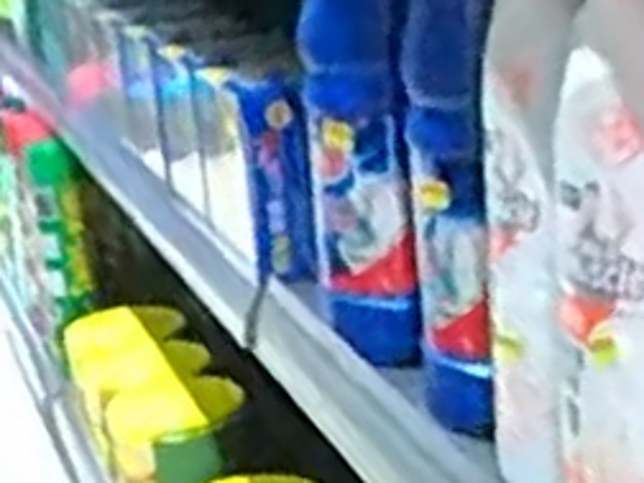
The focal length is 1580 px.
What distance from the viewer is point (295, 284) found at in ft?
3.33

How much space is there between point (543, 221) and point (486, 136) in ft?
0.24

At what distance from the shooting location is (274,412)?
5.176ft

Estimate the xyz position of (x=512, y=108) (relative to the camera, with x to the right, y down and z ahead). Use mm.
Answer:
(78, -55, 650)

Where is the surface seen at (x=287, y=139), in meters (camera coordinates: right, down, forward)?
(-0.022, -0.065, 1.027)

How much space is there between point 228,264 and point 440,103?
41.7 centimetres

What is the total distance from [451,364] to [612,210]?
24.6 cm

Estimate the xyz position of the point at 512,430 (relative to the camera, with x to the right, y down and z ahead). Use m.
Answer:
(0.085, 0.085, 0.706)

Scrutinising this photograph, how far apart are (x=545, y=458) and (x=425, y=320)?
0.15 metres

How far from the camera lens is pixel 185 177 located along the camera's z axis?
4.091ft

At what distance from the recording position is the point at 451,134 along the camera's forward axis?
744 mm

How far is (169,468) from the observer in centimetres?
160.9

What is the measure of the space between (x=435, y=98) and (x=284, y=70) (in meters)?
0.28

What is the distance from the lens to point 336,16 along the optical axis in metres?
0.87

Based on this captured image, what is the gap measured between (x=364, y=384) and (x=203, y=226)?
13.48 inches

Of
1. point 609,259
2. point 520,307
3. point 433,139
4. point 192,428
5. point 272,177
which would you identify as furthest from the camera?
point 192,428

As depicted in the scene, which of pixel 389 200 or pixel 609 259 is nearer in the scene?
pixel 609 259

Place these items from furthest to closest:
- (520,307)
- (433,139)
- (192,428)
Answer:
(192,428)
(433,139)
(520,307)

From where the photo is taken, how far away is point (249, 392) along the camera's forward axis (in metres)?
1.61

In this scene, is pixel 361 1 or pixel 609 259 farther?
pixel 361 1

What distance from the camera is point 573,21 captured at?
57.4cm

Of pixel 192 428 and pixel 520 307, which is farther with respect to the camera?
pixel 192 428

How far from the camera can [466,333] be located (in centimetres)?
76.1
